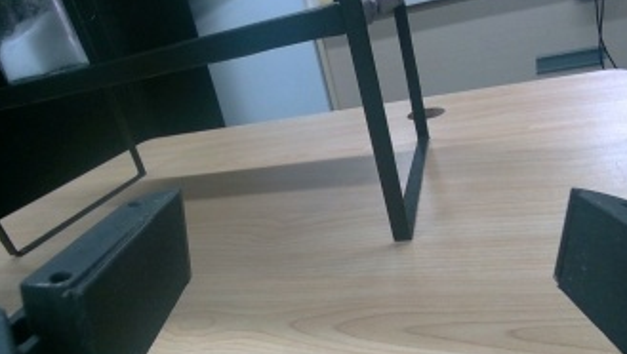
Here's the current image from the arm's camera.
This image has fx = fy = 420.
**Question:** How far off is the point near 18,14 from whoever took this picture?
**Answer:** Roughly 29.4 cm.

**Question:** How far back from the lens is the rack leg near 380,137?
**Answer:** Roughly 21.5 cm.

**Question:** Need to know the nearer one: the spot at 65,322 or the spot at 265,10.
**Answer:** It's the spot at 65,322.

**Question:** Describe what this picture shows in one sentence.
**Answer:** Two dark gripper fingers reach over a light wood-grain tabletop, where a dark metal rack or frame stands in front of a pale background.

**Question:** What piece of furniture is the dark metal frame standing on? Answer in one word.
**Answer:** Table

**Question:** Identify whichever of the spot at 109,44 and the spot at 12,196 lies farther from the camera.
**Answer:** I'd go with the spot at 109,44.

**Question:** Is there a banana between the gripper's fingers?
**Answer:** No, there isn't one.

